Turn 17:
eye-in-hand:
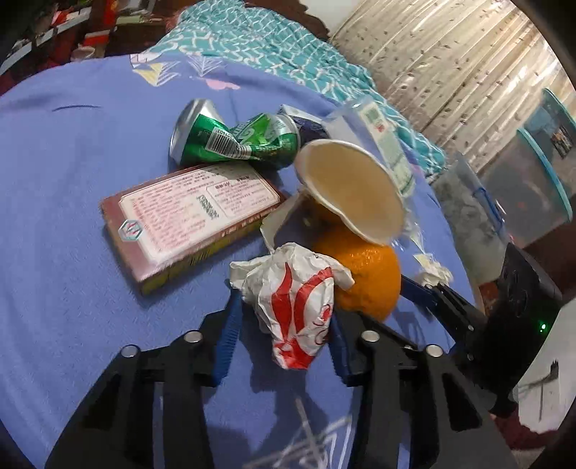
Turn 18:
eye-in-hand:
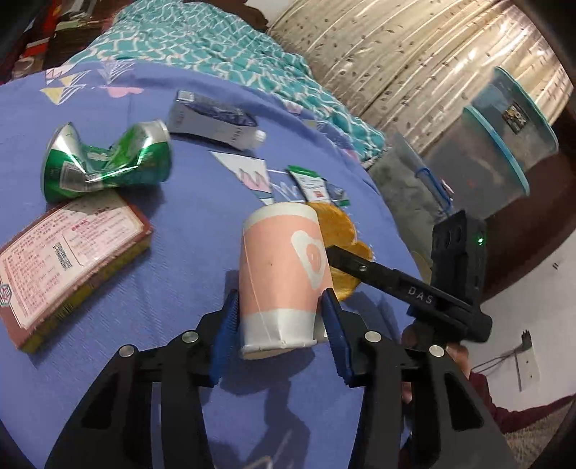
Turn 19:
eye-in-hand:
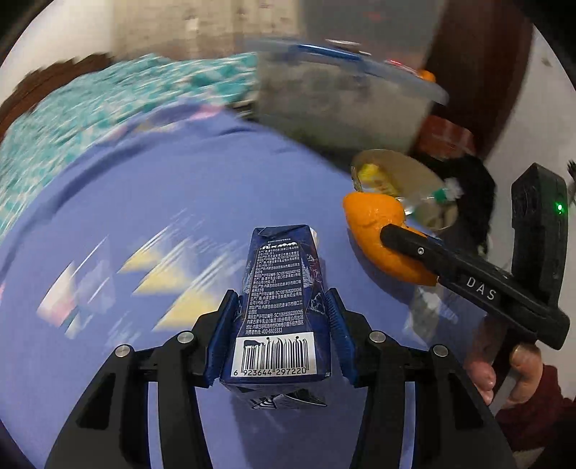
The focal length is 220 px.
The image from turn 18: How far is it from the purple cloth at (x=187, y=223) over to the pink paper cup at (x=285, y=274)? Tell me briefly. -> 111 mm or so.
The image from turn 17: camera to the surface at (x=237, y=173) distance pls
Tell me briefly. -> 154 mm, roughly.
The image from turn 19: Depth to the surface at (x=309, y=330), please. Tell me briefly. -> 81 mm.
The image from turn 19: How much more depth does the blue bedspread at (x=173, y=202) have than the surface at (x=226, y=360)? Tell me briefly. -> Just about 179 mm.
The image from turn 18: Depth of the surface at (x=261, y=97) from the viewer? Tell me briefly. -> That's 470 mm.
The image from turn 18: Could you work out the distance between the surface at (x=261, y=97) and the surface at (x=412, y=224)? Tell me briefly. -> I'd say 592 mm.
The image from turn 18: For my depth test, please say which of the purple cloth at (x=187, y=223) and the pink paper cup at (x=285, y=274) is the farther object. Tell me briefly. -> My answer is the purple cloth.
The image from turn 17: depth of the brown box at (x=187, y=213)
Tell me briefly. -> It's about 119 mm away.
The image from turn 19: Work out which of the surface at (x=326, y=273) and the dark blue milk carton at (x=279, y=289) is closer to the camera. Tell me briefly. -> The dark blue milk carton at (x=279, y=289) is closer.
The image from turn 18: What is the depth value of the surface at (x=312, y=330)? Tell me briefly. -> I'd estimate 100 mm.
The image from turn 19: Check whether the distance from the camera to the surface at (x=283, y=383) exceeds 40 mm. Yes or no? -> yes
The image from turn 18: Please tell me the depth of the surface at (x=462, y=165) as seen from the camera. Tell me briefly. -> 520 mm from the camera.
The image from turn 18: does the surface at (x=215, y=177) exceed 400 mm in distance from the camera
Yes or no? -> no
